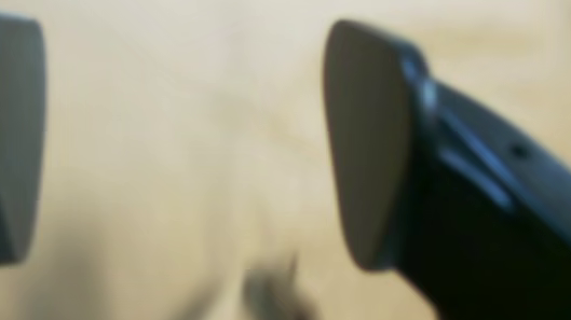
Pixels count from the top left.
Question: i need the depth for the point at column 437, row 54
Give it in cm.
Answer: 24.8

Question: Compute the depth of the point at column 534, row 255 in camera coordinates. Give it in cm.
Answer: 7.0

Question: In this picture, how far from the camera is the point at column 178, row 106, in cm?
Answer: 20.6

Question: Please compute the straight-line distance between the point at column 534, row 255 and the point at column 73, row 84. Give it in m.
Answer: 0.165

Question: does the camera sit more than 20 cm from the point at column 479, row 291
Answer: no

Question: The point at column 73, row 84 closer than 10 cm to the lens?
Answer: no

